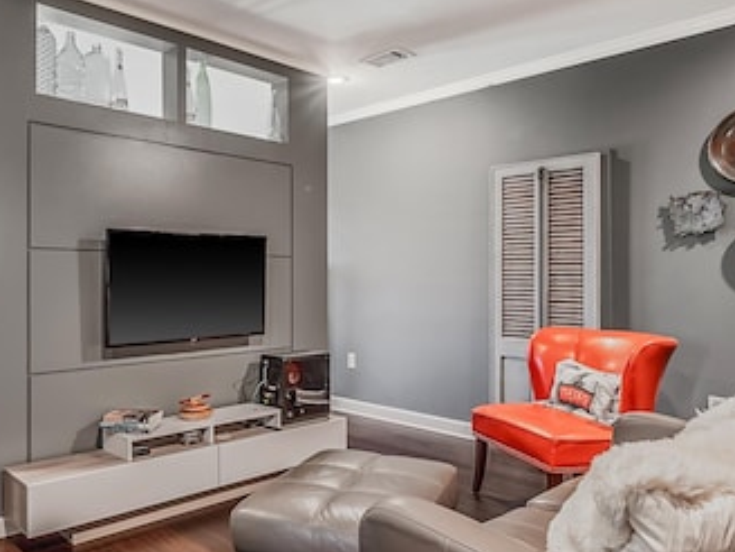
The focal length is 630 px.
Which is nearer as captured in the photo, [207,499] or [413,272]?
[207,499]

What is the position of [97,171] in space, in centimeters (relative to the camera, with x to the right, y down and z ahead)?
(-139, -53, 306)

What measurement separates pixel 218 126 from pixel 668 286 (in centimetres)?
287

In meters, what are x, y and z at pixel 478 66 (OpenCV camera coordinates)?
(0.72, -1.42, 4.39)

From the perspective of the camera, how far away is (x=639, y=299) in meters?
3.96

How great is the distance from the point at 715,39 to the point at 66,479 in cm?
404

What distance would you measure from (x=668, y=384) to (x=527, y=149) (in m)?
1.72

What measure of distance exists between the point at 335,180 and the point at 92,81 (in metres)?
2.71

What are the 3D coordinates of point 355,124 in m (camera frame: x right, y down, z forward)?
(-0.14, -1.30, 5.42)

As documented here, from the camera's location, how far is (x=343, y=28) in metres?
3.63

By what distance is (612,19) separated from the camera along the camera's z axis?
3.68 metres

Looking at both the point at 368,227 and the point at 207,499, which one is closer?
the point at 207,499

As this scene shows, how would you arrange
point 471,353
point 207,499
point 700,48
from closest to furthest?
point 207,499
point 700,48
point 471,353

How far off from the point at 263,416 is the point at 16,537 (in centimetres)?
135

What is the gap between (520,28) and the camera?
12.3 feet

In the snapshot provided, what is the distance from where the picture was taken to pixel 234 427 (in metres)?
3.50

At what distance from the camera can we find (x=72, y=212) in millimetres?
2954

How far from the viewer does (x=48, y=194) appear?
2860 millimetres

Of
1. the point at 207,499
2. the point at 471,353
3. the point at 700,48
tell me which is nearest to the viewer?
the point at 207,499

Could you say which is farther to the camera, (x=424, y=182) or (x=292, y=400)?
(x=424, y=182)

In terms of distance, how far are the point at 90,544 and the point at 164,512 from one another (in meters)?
0.40

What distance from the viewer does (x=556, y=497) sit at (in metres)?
2.22

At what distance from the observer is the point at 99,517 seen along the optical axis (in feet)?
8.76
